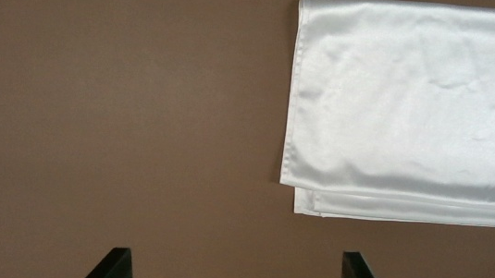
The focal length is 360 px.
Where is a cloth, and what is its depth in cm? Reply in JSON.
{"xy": [424, 111], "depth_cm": 58.9}
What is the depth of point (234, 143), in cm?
60.1
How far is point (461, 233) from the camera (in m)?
0.595
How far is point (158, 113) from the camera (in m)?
0.603
